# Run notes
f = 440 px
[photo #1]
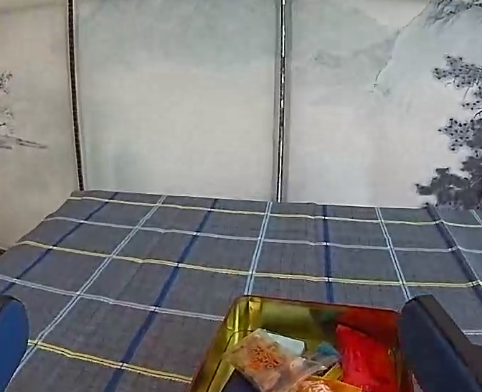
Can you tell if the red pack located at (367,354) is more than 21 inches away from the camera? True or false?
False.
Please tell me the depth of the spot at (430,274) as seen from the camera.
23.0 inches.
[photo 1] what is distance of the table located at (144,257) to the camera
24.8 inches.
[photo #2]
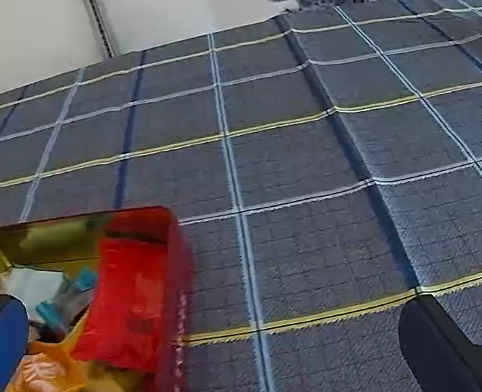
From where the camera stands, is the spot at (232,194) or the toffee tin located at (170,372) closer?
The toffee tin located at (170,372).
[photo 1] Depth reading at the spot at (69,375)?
15.2 inches.
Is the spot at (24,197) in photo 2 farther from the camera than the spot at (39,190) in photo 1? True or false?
False.
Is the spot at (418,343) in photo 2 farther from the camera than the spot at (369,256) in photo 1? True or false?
False.
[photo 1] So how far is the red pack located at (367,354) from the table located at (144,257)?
14.0 inches.
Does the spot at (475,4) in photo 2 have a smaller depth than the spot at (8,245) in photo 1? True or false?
True.
